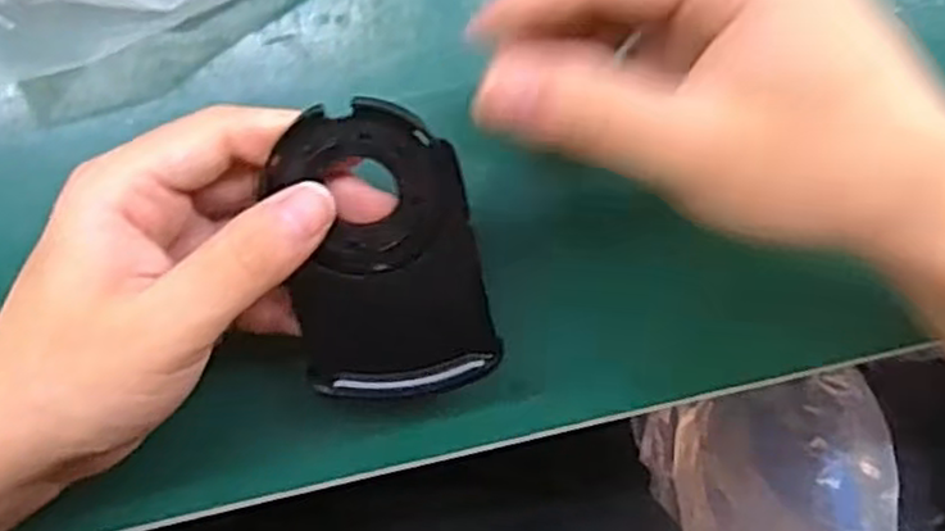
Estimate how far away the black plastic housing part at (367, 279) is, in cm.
25.8
